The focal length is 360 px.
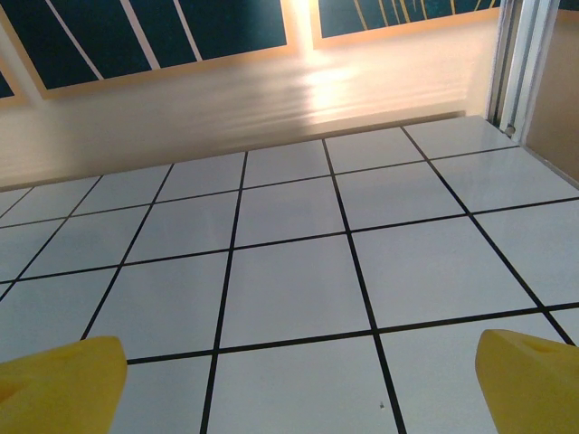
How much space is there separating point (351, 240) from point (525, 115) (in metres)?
0.326

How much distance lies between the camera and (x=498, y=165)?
1.139ft

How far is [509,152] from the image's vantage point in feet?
1.194

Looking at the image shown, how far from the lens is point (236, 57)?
1.425ft

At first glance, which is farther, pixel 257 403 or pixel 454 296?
pixel 454 296

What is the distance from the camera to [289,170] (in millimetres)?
406

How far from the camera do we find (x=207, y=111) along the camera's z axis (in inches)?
18.42

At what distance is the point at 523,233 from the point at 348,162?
0.189m

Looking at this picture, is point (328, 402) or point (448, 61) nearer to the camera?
point (328, 402)

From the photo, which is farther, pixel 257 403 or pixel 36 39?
pixel 36 39

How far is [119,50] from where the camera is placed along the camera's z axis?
16.71 inches

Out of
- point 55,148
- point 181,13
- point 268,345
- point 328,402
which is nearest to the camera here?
point 328,402

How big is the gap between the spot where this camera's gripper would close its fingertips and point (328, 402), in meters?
0.114

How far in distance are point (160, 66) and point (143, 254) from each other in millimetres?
251

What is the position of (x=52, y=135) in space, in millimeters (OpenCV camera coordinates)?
(-318, -115, 476)

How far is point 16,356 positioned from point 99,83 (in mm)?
335

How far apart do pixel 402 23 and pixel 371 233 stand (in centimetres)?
28.5

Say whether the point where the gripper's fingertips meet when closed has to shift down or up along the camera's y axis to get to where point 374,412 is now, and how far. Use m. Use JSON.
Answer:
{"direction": "down", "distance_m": 0.063}

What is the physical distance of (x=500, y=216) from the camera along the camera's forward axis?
28.6 centimetres

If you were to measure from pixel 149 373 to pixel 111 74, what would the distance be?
0.377m

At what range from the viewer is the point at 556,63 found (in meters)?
0.396

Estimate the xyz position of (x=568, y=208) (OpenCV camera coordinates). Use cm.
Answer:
(22.2, -1.0, 28.1)

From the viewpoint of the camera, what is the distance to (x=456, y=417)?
0.172 meters

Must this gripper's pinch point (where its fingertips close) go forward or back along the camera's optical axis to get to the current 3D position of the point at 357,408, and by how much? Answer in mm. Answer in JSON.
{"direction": "forward", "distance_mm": 90}

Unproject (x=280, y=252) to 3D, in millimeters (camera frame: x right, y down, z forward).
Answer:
(-7, 26, 293)

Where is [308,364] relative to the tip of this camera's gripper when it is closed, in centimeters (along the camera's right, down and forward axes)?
(0.9, 4.9, 11.4)

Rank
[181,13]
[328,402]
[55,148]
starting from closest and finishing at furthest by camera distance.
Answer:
[328,402]
[181,13]
[55,148]
